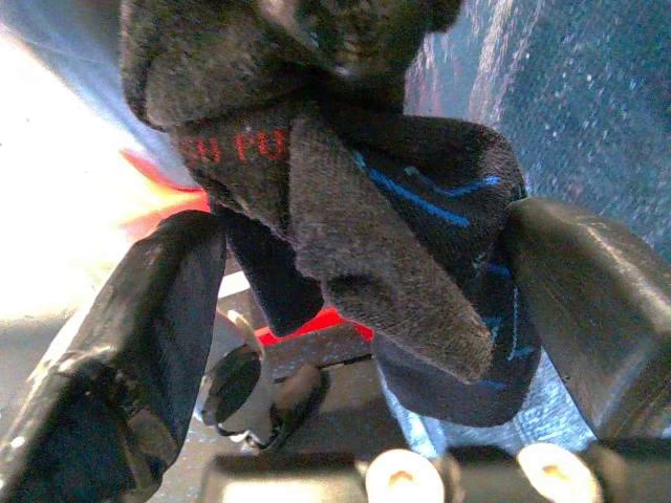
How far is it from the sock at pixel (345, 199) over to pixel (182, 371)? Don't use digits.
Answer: four centimetres
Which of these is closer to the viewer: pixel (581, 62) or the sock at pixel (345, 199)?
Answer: the sock at pixel (345, 199)
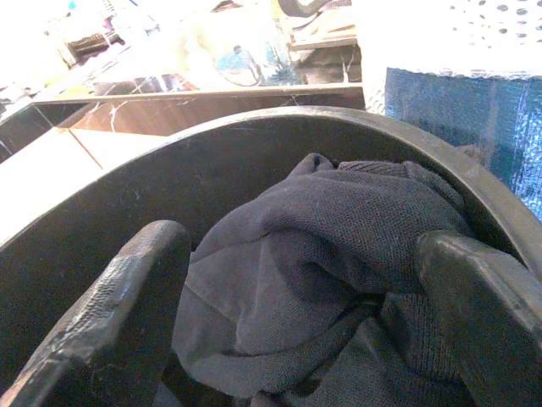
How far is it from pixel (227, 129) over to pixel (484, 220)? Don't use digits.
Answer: seventeen centimetres
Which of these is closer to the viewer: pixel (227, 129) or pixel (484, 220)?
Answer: pixel (484, 220)
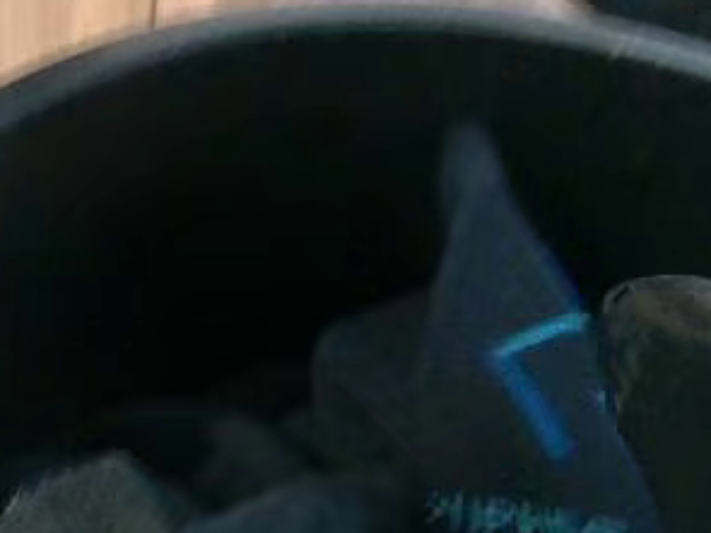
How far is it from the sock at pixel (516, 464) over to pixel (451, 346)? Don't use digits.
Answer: three centimetres
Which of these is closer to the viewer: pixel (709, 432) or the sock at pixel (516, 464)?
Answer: pixel (709, 432)
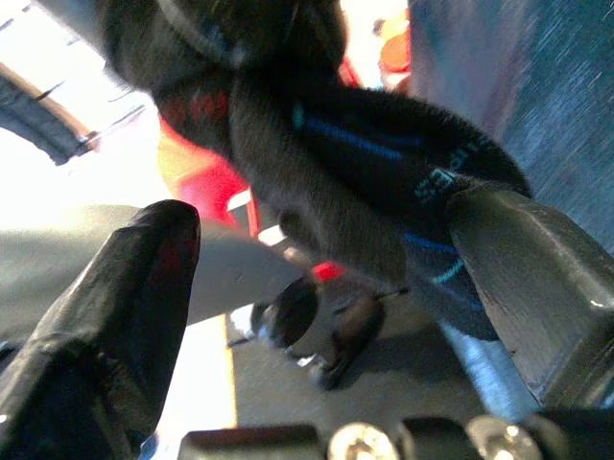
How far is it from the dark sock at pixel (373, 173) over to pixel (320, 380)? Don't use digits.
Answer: sixty-six centimetres
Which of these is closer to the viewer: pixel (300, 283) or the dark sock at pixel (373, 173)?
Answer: the dark sock at pixel (373, 173)
